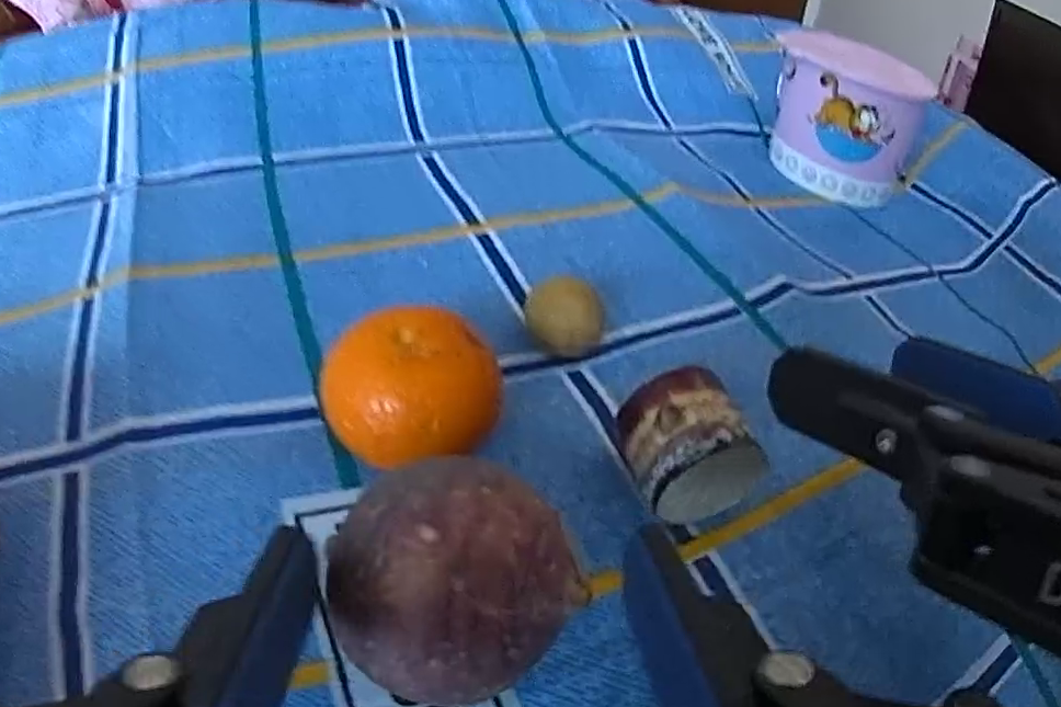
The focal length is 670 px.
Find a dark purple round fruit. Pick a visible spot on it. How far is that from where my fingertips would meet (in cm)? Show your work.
Where the fingertips would meet: at (467, 545), depth ~ 13.1 cm
Dark purple round fruit: at (454, 582), depth ~ 10.8 cm
Ahead = object depth - fingertip depth = 10.8 - 13.1 = -2.3 cm
Right of the fingertips ~ -0.2 cm
Down from the fingertips ~ 0.0 cm
Straight-line distance = sqrt(ahead**2 + right**2 + down**2) = sqrt((-2.3)**2 + (-0.2)**2 + 0.0**2) = 2.3 cm
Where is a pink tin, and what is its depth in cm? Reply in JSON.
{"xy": [850, 117], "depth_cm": 30.5}
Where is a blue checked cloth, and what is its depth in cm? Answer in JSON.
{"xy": [101, 241], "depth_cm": 24.2}
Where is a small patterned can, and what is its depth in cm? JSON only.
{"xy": [692, 454], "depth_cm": 15.2}
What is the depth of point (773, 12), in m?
3.390
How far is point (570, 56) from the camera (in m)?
0.369
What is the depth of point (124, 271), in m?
0.223
